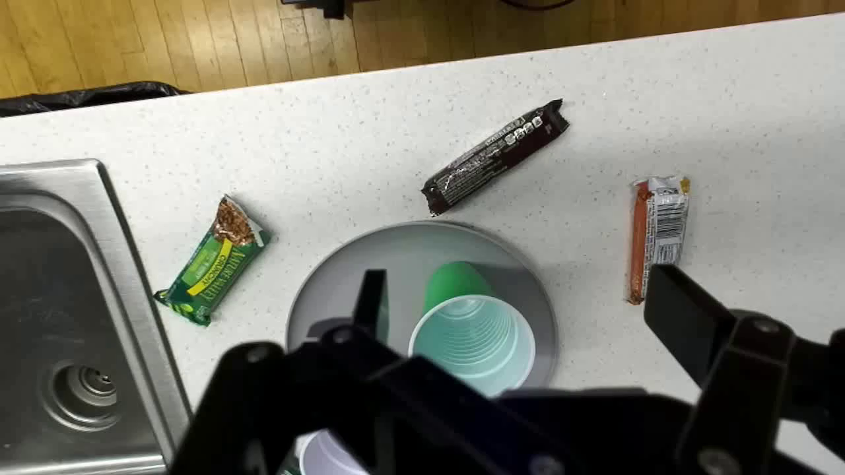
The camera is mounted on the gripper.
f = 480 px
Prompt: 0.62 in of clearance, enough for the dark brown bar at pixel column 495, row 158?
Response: No.

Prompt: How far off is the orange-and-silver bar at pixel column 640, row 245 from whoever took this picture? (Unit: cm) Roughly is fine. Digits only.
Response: 44

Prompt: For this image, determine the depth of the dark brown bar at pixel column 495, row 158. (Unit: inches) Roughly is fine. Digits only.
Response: 16

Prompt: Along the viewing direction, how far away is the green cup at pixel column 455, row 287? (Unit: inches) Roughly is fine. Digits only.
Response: 15

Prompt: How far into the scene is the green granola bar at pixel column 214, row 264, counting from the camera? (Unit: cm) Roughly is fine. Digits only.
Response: 43

